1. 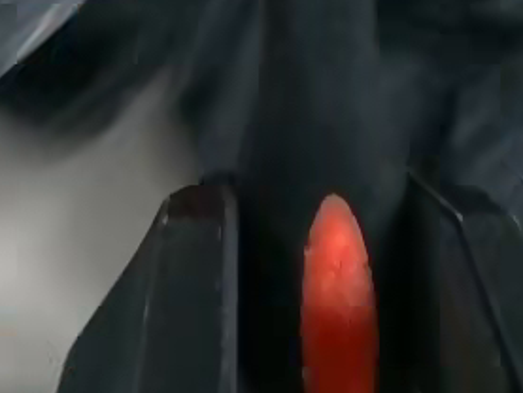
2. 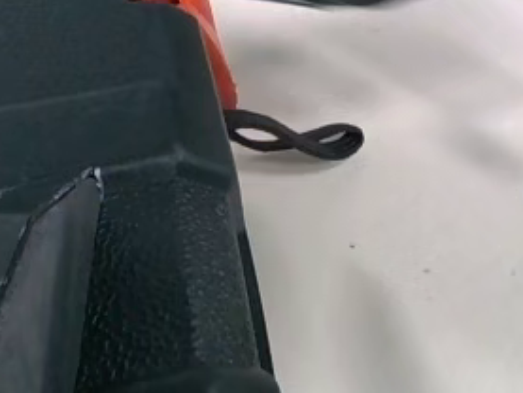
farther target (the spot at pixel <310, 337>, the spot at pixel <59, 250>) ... the spot at pixel <310, 337>
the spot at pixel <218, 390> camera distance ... 9.0 cm
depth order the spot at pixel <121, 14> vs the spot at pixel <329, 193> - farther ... the spot at pixel <329, 193>
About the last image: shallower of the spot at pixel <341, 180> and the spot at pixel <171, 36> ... the spot at pixel <171, 36>
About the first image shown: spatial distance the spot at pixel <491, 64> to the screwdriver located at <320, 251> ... 13.2 cm
